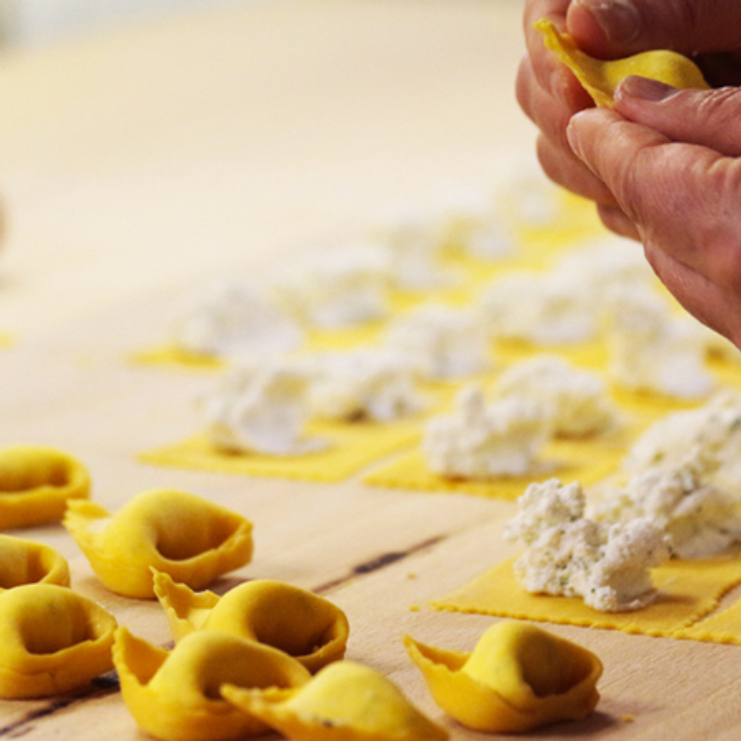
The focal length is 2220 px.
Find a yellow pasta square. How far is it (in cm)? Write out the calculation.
Position in the image: (298, 466)
Edges: (144, 460), (417, 440)
Size in the image = sqrt((417 - 144)^2 + (460 - 440)^2) = 274 px
Actual size: about 8.1 cm
Distance = focal length * actual size / size in the image = 2220 * 8.1 / 274 = 65.6 cm
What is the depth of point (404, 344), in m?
0.766
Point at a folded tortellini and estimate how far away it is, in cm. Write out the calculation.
Position in the image: (260, 616)
Edges: (155, 593), (348, 634)
Size in the image = sqrt((348 - 155)^2 + (634 - 593)^2) = 197 px
Actual size: about 4.2 cm
Distance = focal length * actual size / size in the image = 2220 * 4.2 / 197 = 47.3 cm
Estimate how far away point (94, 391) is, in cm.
74.1
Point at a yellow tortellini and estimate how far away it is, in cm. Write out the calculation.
Position in the image: (511, 679)
Edges: (424, 675), (596, 680)
Size in the image = sqrt((596 - 424)^2 + (680 - 675)^2) = 172 px
Actual size: about 3.5 cm
Distance = focal length * actual size / size in the image = 2220 * 3.5 / 172 = 45.2 cm
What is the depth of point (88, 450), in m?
0.662
